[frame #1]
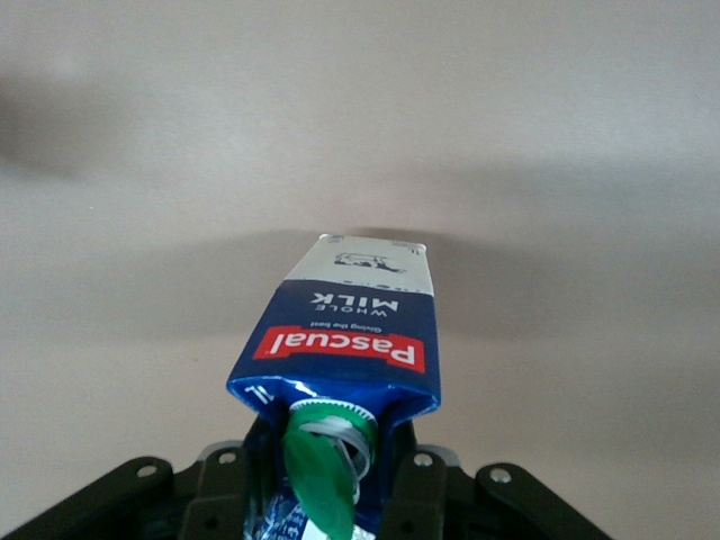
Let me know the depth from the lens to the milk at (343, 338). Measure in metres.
0.146
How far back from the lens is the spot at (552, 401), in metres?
0.413
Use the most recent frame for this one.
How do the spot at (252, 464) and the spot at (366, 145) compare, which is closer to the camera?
spot at (252, 464)
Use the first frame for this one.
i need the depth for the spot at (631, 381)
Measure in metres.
0.409
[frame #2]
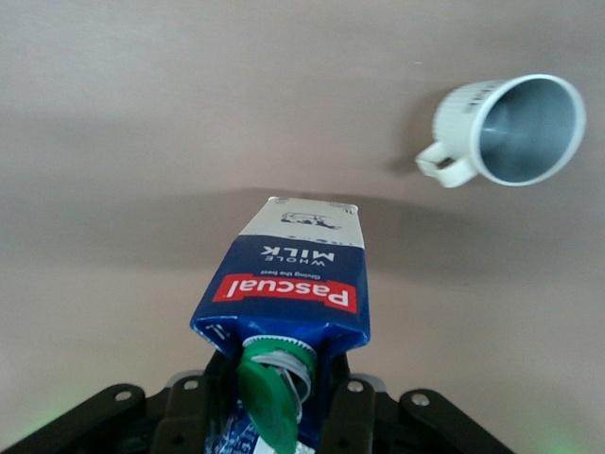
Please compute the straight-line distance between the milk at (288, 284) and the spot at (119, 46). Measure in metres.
0.308
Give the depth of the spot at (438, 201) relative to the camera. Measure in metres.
0.386
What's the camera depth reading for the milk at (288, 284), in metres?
0.152
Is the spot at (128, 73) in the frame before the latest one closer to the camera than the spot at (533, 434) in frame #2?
Yes
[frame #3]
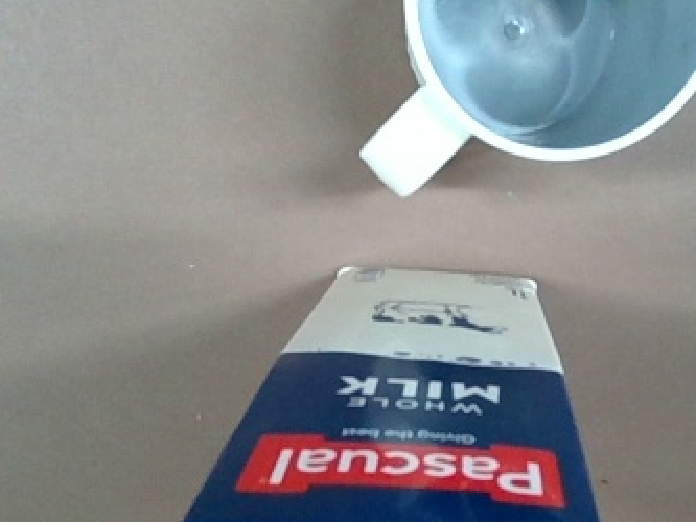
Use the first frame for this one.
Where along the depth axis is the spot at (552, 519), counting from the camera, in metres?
0.093
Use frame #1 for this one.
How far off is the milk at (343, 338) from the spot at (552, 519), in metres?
0.078
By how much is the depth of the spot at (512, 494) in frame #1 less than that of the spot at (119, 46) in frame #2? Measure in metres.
0.231
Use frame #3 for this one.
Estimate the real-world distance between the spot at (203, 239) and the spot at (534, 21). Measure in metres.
0.143
